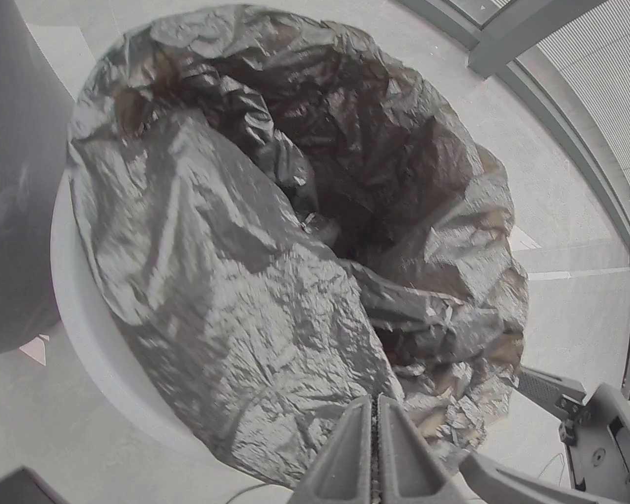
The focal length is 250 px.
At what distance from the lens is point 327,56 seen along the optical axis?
0.12 meters

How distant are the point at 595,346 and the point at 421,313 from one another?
3.671ft

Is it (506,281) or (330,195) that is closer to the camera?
(506,281)

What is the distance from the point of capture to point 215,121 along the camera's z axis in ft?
0.40

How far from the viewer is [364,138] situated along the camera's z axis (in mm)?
167

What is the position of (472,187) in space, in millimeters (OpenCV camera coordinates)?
(92, -40, 131)

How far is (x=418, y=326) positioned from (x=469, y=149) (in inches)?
4.41

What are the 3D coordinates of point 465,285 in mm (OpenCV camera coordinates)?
(75, 17, 112)

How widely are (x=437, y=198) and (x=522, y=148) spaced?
0.64 metres

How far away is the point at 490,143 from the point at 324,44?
0.56 m

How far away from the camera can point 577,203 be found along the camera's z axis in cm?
57.5

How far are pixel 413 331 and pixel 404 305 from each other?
1.4cm

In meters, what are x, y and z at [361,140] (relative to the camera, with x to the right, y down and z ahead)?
(0.030, -0.079, 0.170)

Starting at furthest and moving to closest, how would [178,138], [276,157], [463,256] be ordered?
[276,157]
[463,256]
[178,138]

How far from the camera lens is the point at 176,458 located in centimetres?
27.1

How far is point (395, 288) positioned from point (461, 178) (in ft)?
0.28

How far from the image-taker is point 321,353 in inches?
3.80

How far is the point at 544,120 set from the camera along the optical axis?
21.42 inches

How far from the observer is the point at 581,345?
0.51 meters

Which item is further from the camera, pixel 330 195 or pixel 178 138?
pixel 330 195

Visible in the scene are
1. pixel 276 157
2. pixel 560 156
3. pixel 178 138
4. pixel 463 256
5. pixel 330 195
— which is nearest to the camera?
pixel 178 138

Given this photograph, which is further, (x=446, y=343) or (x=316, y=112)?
(x=316, y=112)

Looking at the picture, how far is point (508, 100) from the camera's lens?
0.53 meters
